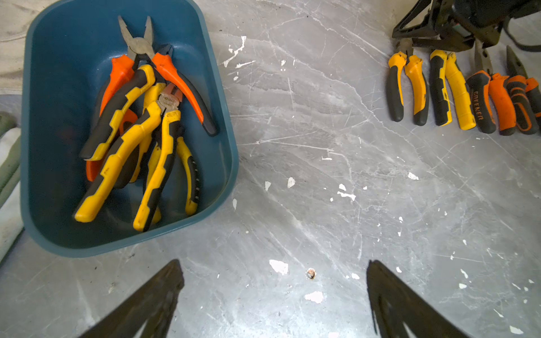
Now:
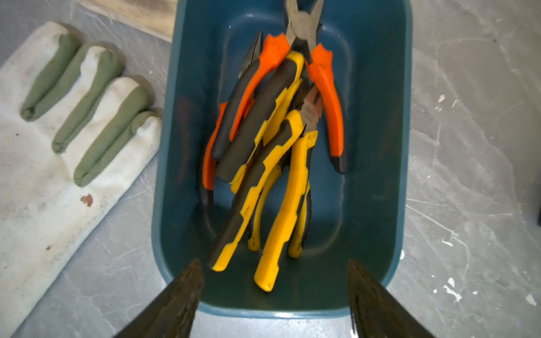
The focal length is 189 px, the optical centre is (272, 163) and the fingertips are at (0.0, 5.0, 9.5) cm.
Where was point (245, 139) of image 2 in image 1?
[102, 126]
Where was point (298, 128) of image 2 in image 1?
[155, 111]
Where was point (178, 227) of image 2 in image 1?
[59, 212]
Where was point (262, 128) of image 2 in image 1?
[115, 115]
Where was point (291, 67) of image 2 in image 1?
[141, 74]
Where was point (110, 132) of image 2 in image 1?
out of view
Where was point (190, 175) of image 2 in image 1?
[70, 173]
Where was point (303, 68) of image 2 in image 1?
[156, 74]
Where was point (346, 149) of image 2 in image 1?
[209, 117]
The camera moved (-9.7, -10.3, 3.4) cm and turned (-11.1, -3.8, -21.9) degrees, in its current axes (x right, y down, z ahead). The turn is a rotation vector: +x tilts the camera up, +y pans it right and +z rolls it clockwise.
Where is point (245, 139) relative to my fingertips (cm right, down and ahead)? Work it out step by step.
Match in image 1: (102, 126)
Lens distortion: small
Without the rotation = (102, 126) rotated by (11.1, 3.8, 21.9) degrees = (143, 27)
Shift in y = 27 - 139 = -112 px
Pixels from centre = 27 - 163 = -136 px
Depth = (focal length × move down - pixels from centre × move ahead) / shift = (189 × (-10.3) - (-136) × 3.4) / (-112) = (-1946.7 - (-462.4)) / (-112) = -1484.3 / (-112) = 13.3 cm
Right of the camera = (x - centre x) × depth / focal length = (245 - 272) × 13.3 / 189 = -1.9 cm
Down from the camera = (y - centre y) × depth / focal length = (139 - 163) × 13.3 / 189 = -1.7 cm
From the fingertips = (right, down, depth) - fingertips = (-1.9, -1.7, 13.3) - (0.0, 5.0, 9.5) = (-1.9, -6.7, 3.8) cm
Between the fingers? no
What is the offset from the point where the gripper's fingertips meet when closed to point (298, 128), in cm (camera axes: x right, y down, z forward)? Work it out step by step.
Match in image 1: (155, 111)
Lens distortion: small
Without the rotation = (155, 111) rotated by (11.1, 3.8, 21.9) degrees = (197, 31)
Shift in x = 197 - 298 = -101 px
Pixels from centre = 197 - 272 = -75 px
Depth = (focal length × move right - pixels from centre × move ahead) / shift = (189 × (-9.7) - (-75) × 3.4) / (-101) = (-1833.3 - (-255)) / (-101) = -1578.3 / (-101) = 15.6 cm
Right of the camera ≈ 2.2 cm
Down from the camera ≈ -2.7 cm
From the fingertips = (right, down, depth) - fingertips = (2.2, -2.7, 15.6) - (0.0, 5.0, 9.5) = (2.2, -7.7, 6.1) cm
Between the fingers? no
